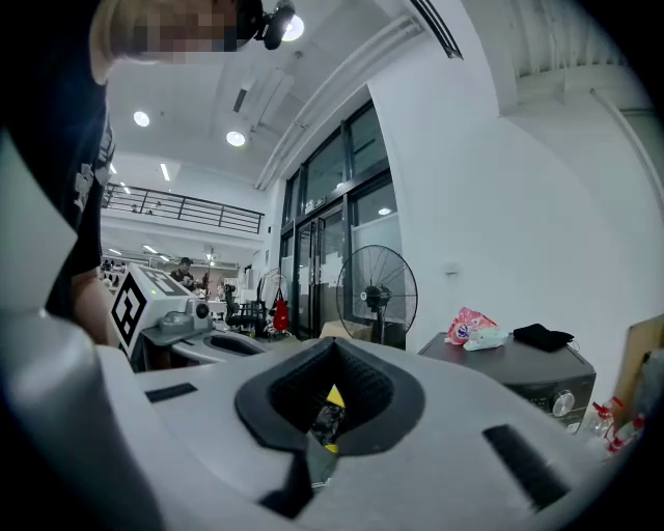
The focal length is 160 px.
Measured from the camera, the farther of the spot at pixel <228, 292> and the spot at pixel <299, 176> is the spot at pixel <299, 176>.
The distance between the lens and the spot at pixel <324, 290> is 2.61 m.
From the spot at pixel <324, 176> to the spot at pixel <324, 290> it is 2.37 m.
In the real scene, the spot at pixel <299, 176> and the spot at pixel <228, 292> are separated by 3.32 m, point to point.
The spot at pixel <282, 334> and the spot at pixel <296, 300> are 0.79 m apart.
